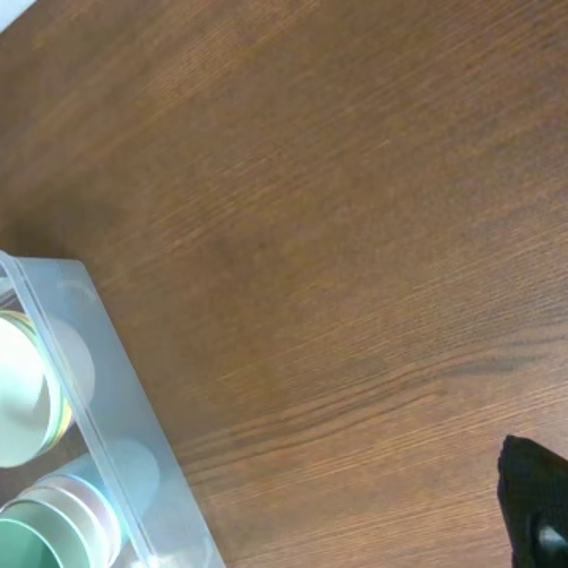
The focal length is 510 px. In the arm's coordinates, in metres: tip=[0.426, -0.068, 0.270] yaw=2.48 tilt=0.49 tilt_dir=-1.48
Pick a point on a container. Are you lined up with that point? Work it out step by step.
Container: at (38, 286)
Going straight down, the gripper lands at: (369, 306)
Gap right in the image ≈ -0.219 m
Gap up in the image ≈ 0.011 m
Image right, in the arm's axes = (cos(yaw), sin(yaw)) = (cos(2.48), sin(2.48)) = (-0.789, 0.614)
Image up, in the arm's axes = (-sin(yaw), cos(yaw)) = (-0.614, -0.789)
Move = gap right · image right + gap up · image up = -0.219 · (-0.789, 0.614) + 0.011 · (-0.614, -0.789) = (0.166, -0.143) m
Target = tip + move = (0.426, -0.068) + (0.166, -0.143) = (0.592, -0.211) m
Length of the move = √(0.166² + (-0.143)²) = 0.219 m
Lined up (within 0.02 m)? 0.219 ≥ 0.02, so no
